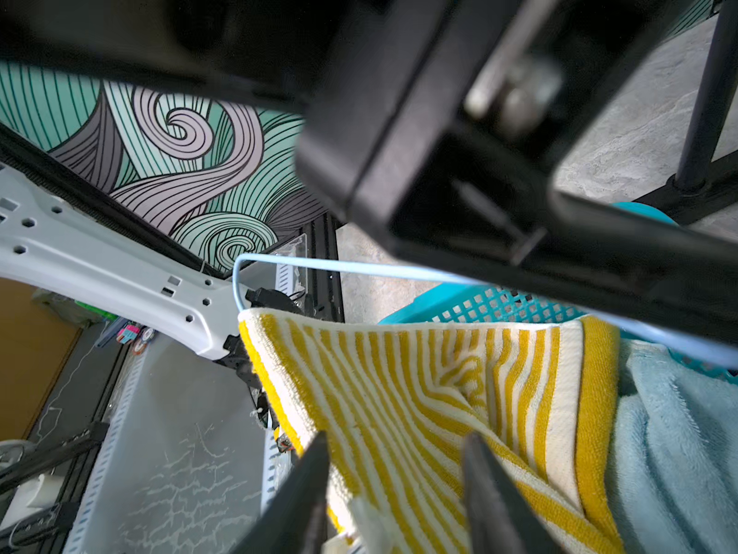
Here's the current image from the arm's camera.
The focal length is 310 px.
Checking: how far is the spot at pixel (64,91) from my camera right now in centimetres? Roughly 43.6 centimetres.
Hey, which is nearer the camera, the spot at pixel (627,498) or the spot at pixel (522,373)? The spot at pixel (627,498).
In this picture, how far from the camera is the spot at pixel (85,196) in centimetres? Roughly 52.5 centimetres.
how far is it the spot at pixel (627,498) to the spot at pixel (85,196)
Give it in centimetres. Roughly 72.7 centimetres.
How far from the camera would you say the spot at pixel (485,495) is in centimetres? Roughly 6.6 centimetres.
